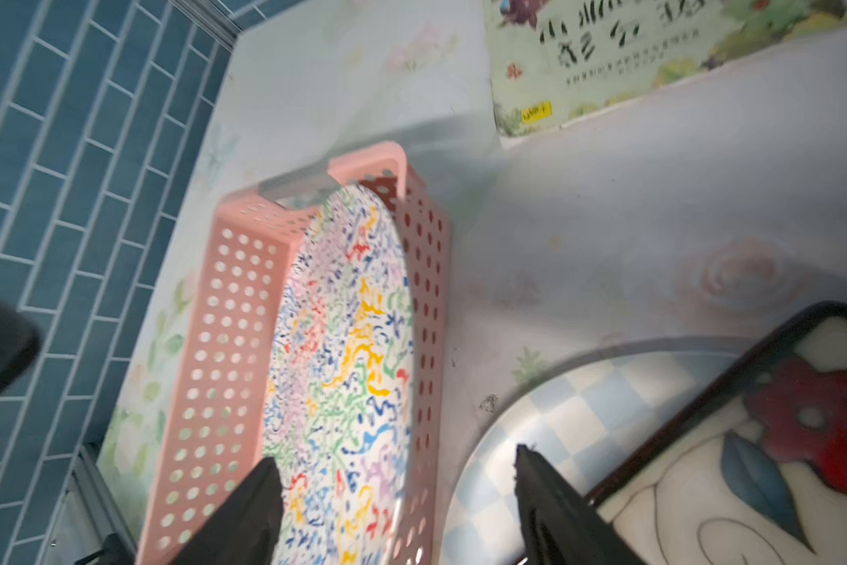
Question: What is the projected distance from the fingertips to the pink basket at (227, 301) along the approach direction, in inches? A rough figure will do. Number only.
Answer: 9

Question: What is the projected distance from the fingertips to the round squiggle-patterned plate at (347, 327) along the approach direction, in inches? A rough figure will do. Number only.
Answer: 4

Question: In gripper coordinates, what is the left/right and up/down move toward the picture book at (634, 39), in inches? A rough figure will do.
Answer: right by 6 / up by 5

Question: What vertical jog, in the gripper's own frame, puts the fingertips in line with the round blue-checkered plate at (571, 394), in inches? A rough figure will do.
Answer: down by 2

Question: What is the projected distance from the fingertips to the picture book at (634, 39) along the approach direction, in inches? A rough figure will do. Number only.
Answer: 8

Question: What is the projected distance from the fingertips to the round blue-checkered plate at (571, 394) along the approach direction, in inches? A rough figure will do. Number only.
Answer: 3

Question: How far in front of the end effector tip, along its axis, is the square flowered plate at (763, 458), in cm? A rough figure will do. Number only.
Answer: 4

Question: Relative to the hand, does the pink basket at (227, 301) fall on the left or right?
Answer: left

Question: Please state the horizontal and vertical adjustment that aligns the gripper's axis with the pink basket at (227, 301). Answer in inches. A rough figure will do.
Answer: left by 6 / down by 3

